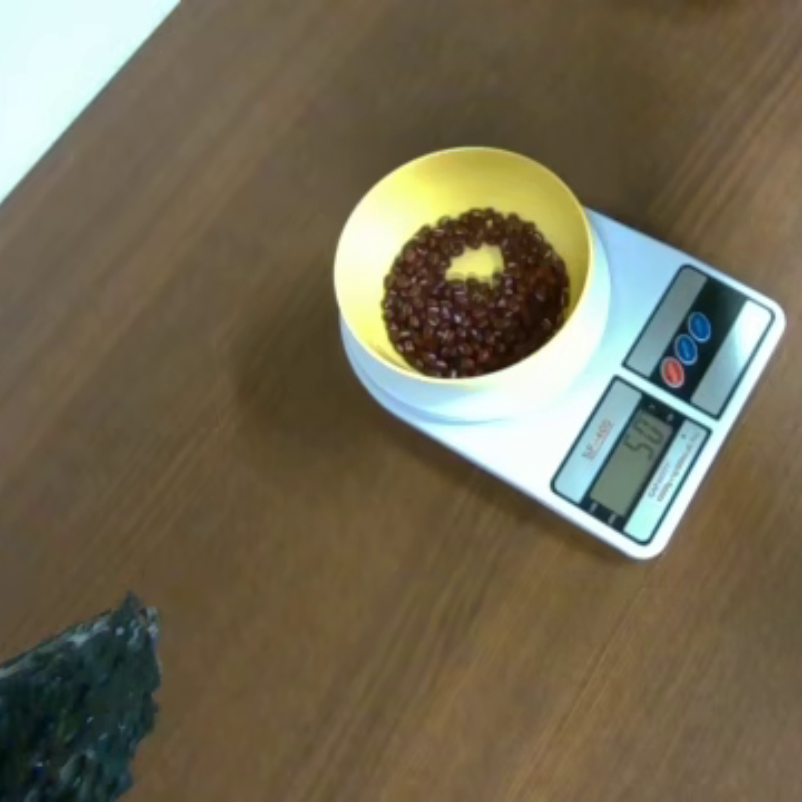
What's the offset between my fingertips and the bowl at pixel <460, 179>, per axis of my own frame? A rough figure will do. The hand-frame displacement from the fingertips to the bowl at pixel <460, 179> is 0.02 m left, 0.01 m up and 0.30 m forward.
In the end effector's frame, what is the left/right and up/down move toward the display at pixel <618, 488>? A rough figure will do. The in-plane displacement from the gripper axis to the display at pixel <618, 488> amounts to 0.06 m right and 0.12 m down.
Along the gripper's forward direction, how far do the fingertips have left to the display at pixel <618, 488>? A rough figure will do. Depth-wise, along the approach, the display at pixel <618, 488> lies in front of the fingers by 0.23 m.
